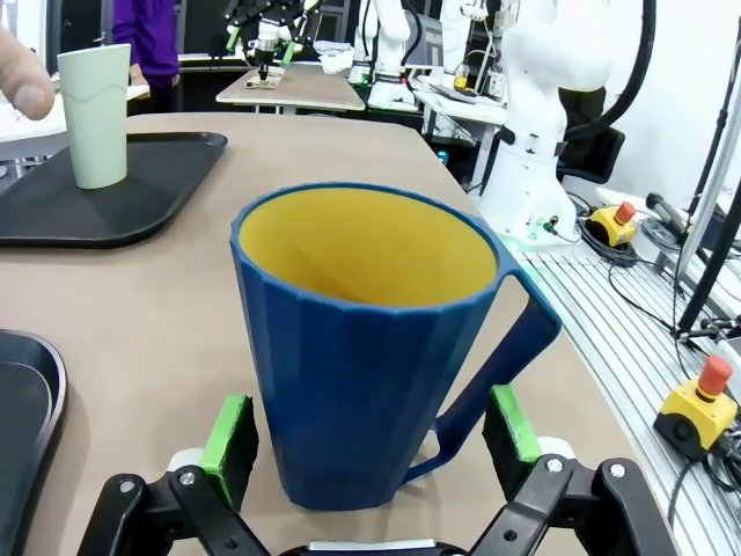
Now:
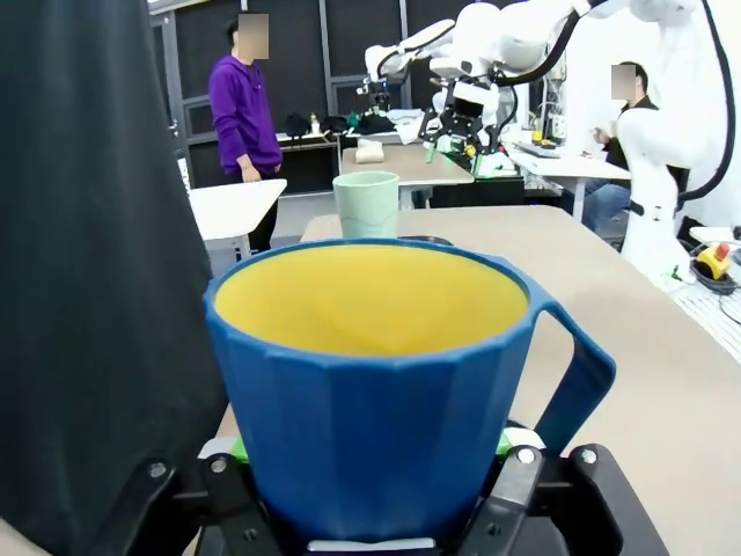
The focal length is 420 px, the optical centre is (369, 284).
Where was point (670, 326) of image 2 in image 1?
hidden
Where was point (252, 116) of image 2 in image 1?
[152, 26]
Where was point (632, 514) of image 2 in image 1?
on the gripper
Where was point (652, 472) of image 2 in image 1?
hidden
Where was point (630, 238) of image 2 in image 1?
[495, 172]
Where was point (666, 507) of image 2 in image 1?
out of view
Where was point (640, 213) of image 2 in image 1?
[511, 142]
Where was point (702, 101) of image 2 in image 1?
[613, 17]
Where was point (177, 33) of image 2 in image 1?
out of view
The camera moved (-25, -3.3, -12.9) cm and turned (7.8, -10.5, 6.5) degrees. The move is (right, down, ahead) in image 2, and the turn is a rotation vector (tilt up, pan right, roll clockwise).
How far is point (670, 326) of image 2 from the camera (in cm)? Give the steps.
In image 1: hidden, so can't triangulate
Estimated depth: about 45.5 cm
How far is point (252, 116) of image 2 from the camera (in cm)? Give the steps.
In image 1: (152, 26)
Lens distortion: too large to triangulate
Estimated depth: about 204.6 cm
